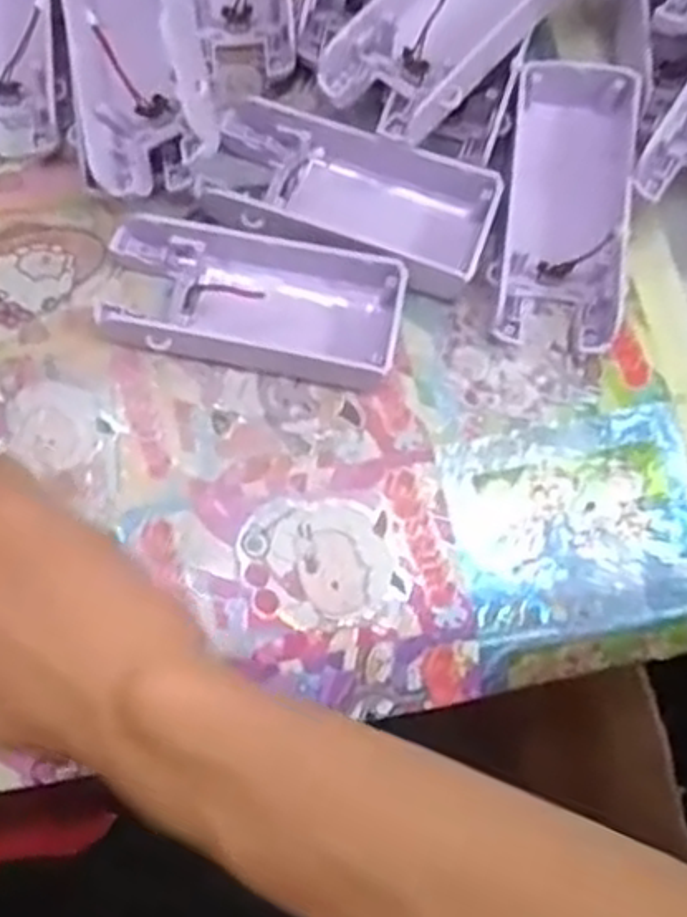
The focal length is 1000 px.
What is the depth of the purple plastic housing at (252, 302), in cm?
37.4
